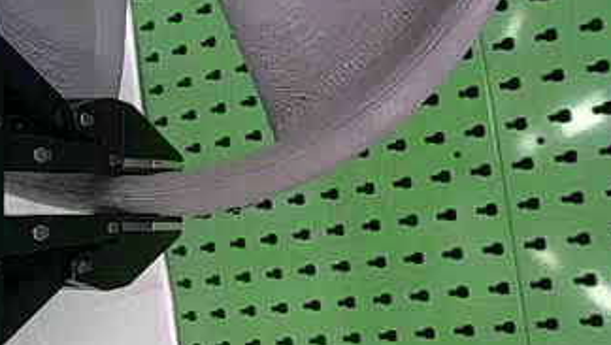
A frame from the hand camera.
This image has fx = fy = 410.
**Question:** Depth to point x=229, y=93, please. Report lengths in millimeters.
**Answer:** 612

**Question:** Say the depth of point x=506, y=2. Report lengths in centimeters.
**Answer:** 49.0

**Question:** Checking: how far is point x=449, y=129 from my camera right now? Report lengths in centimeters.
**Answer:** 50.6

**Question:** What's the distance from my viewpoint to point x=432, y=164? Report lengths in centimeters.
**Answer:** 51.2

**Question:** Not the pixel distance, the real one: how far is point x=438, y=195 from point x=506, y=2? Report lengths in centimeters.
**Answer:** 25.2

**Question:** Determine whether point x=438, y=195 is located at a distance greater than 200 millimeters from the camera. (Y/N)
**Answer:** Y

